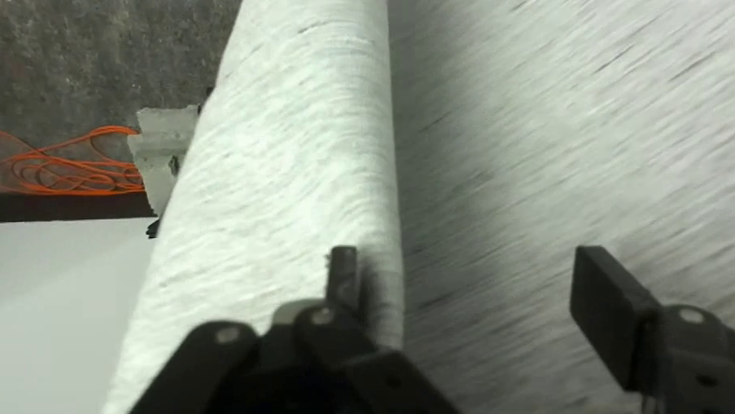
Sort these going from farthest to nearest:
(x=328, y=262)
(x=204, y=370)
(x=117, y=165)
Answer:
(x=117, y=165) → (x=328, y=262) → (x=204, y=370)

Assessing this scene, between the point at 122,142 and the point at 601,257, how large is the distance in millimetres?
1838

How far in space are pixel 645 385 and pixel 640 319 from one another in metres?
0.014

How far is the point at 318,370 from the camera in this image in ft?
0.364

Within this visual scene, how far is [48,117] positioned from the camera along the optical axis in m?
1.757

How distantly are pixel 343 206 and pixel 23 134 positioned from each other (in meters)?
1.942

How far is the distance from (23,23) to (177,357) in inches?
70.28

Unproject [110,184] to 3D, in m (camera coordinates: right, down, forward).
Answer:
(-0.827, -0.072, 1.897)

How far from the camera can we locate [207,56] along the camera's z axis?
1600 mm

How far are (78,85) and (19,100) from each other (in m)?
0.202

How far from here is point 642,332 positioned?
0.131m

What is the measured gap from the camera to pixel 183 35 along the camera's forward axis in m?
1.561

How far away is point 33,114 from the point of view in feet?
5.747

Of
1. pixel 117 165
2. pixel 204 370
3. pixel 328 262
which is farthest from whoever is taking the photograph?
pixel 117 165

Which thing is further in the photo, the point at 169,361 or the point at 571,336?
the point at 571,336

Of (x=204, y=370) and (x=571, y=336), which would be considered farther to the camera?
(x=571, y=336)

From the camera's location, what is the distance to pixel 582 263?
16.0 cm

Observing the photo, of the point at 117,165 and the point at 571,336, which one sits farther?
the point at 117,165

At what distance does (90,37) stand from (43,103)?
29.9 centimetres

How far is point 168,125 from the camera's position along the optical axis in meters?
1.690

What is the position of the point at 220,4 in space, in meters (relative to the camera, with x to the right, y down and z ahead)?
(-0.376, -0.516, 1.508)

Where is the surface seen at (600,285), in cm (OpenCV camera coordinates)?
(5.7, 1.9, 14.9)

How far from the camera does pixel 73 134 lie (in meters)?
1.783
